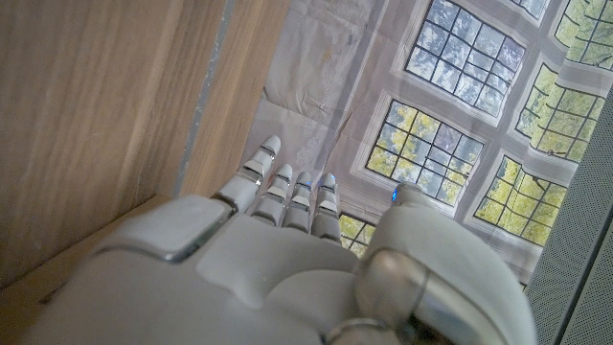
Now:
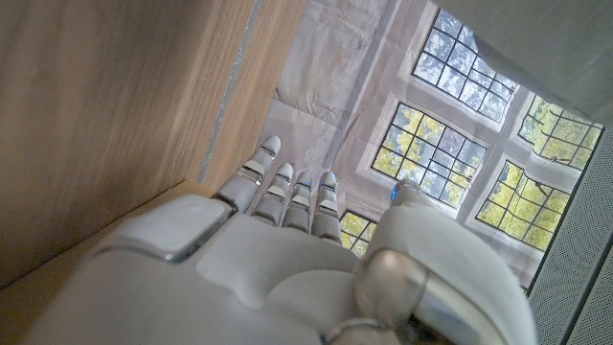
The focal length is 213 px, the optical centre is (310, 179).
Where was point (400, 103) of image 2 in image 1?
[393, 101]
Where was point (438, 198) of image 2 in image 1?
[435, 197]
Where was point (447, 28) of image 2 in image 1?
[440, 20]
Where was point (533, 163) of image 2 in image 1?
[530, 157]
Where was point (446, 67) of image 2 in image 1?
[440, 61]
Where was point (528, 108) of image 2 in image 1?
[525, 101]
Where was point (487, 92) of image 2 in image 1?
[483, 86]
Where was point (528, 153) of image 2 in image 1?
[525, 148]
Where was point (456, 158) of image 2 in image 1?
[452, 155]
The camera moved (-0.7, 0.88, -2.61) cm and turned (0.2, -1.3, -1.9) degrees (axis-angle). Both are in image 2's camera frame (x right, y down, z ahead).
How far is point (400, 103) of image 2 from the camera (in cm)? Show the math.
In image 1: (393, 101)
Lens distortion: small
With the camera's turn undone = (393, 101) rotated by (-0.2, 1.3, 1.9) degrees = (401, 104)
Parallax in x = 401 − 400 = 1 px, too small to triangulate
Depth by eye ≈ 51.9 cm
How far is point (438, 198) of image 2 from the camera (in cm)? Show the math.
In image 1: (435, 197)
Lens distortion: small
With the camera's turn undone = (435, 197) rotated by (-0.2, 1.3, 1.9) degrees = (441, 202)
Parallax in y = 202 − 198 = 4 px, too small to triangulate
Depth by eye ≈ 55.9 cm
